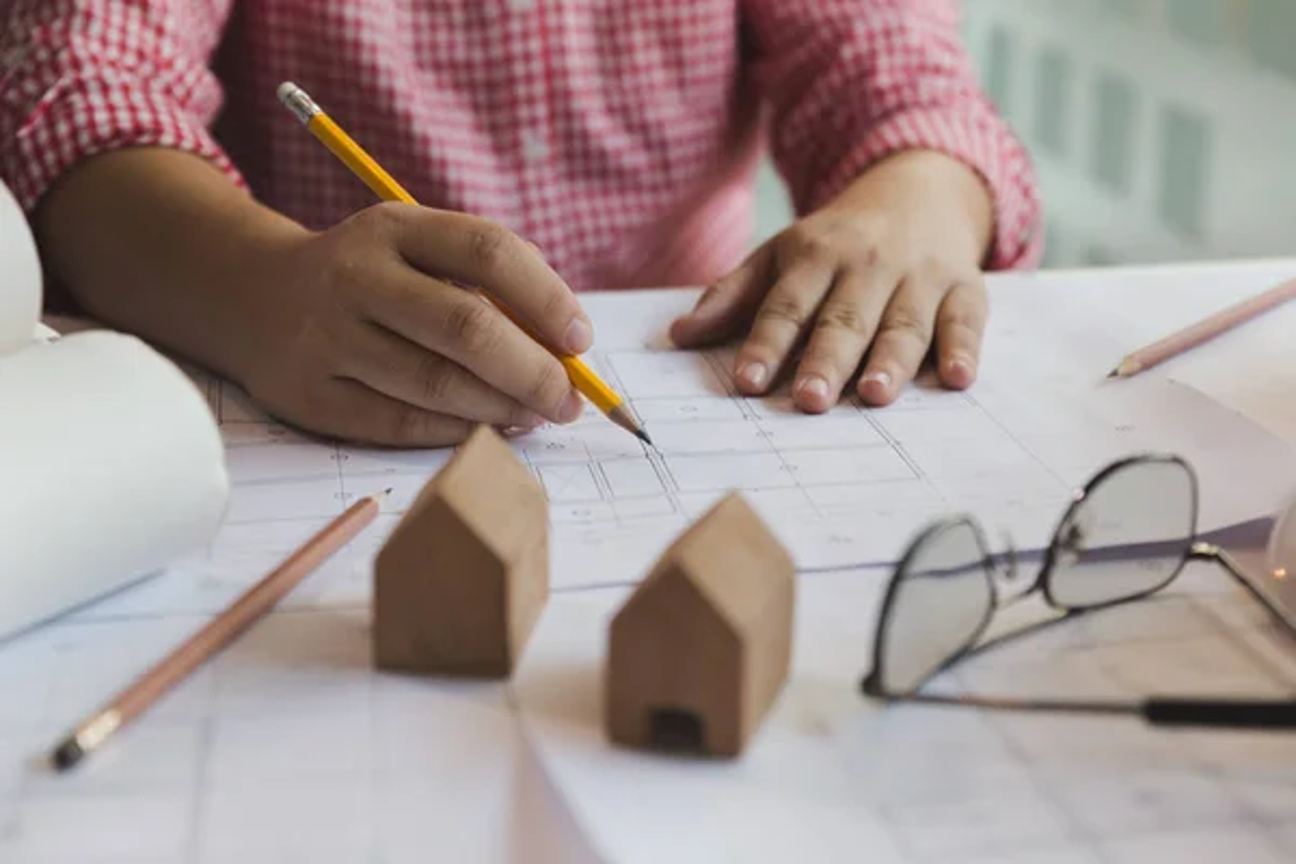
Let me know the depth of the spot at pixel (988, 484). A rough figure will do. Roughly 0.77 m.
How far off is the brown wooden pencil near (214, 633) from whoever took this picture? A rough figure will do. Roughly 0.66 m.
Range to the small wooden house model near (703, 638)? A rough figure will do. Roughly 0.61 m.
